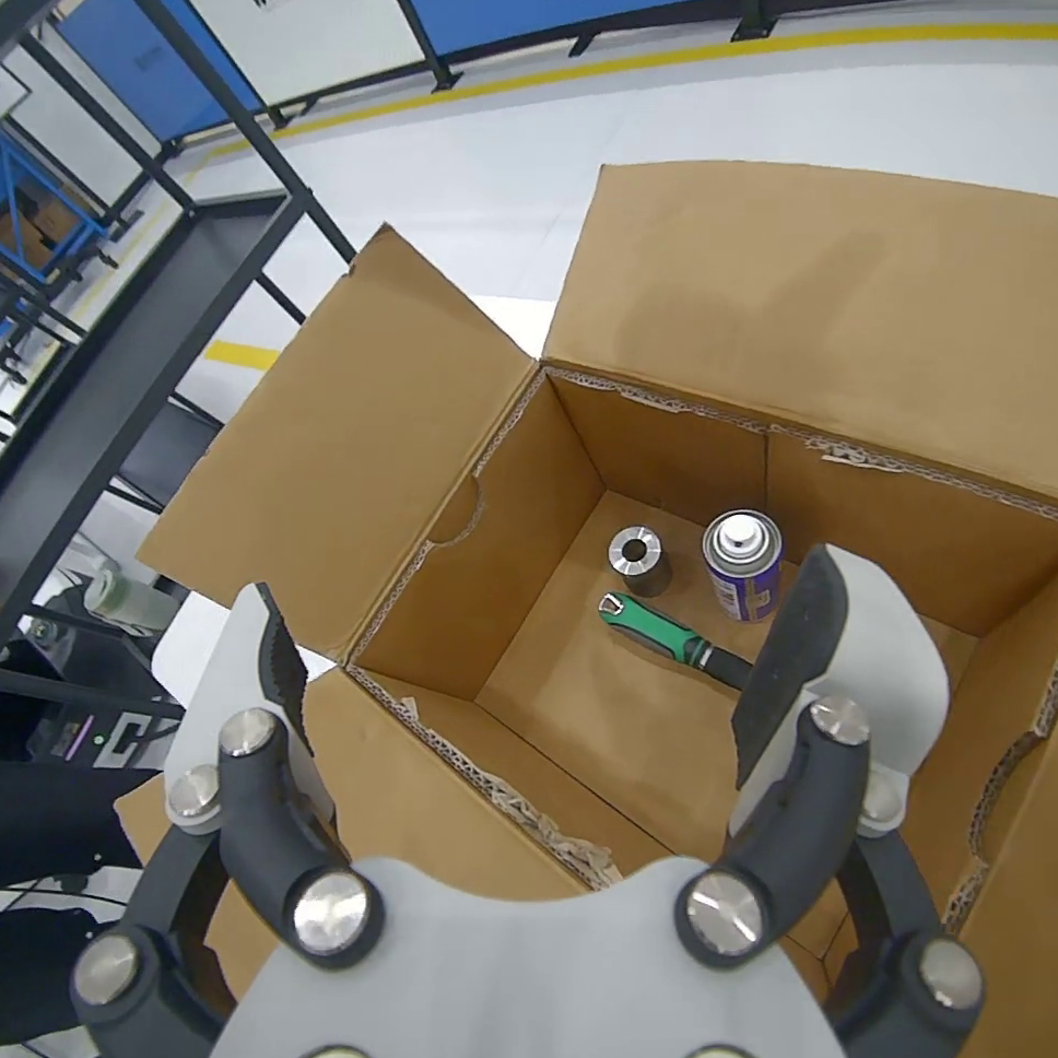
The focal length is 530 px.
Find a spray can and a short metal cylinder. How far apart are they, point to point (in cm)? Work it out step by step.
Spray can: at (741, 567), depth ≈ 30.6 cm
Short metal cylinder: at (643, 555), depth ≈ 39.5 cm
Difference in the image plane ≈ 4.3 cm
Depth difference = 39.5 - 30.6 = 8.9 cm
Straight-line distance = √(difference in the image plane² + depth difference²) = √(4.3² + 8.9²) = 9.9 cm
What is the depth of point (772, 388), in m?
0.265
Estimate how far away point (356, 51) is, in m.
2.414
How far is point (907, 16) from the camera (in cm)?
151.4
